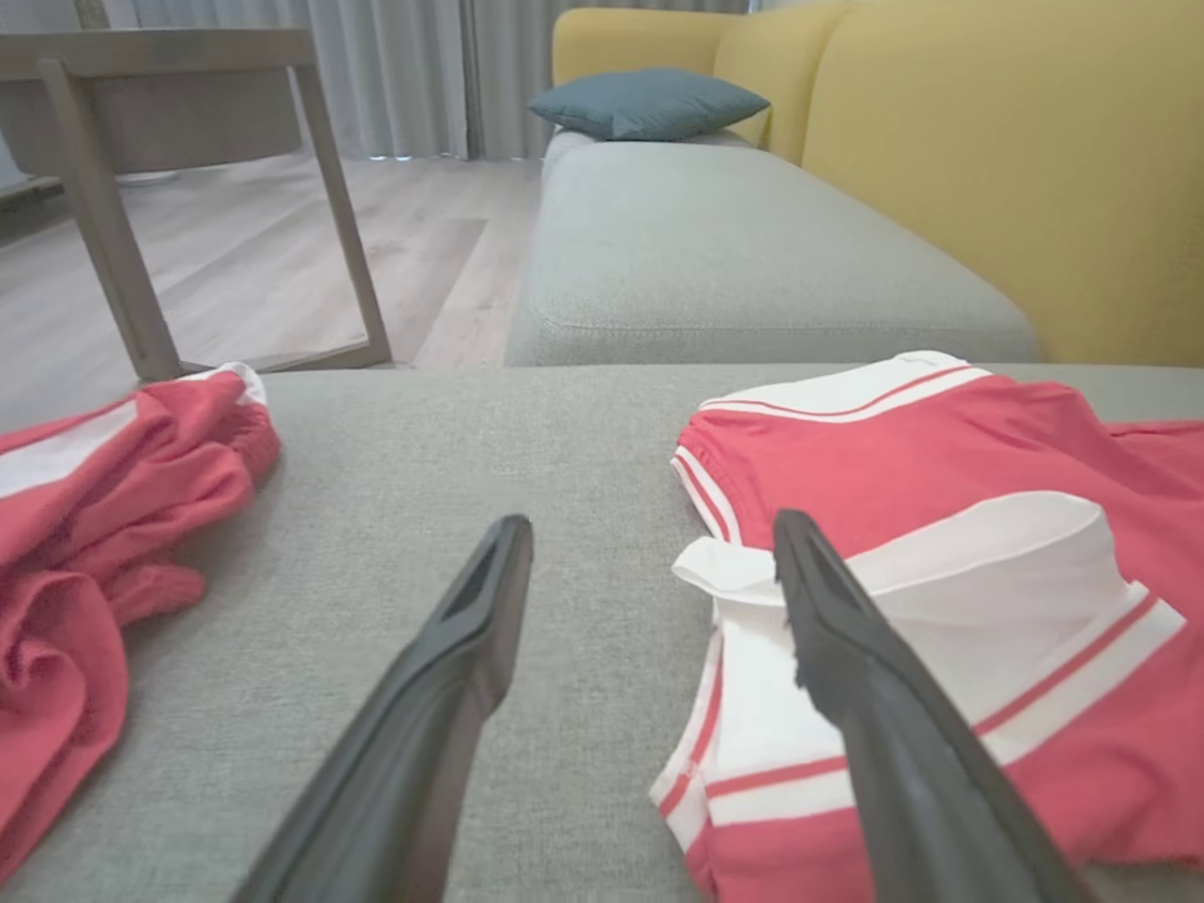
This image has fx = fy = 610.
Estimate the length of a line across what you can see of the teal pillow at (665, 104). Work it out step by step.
True span ≈ 64.7 cm
Edges: (529, 104), (769, 104)
Span in pixels = 769 − 529 = 240 px
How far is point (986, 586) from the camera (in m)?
0.180
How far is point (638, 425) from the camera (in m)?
0.343
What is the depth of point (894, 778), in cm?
6.4
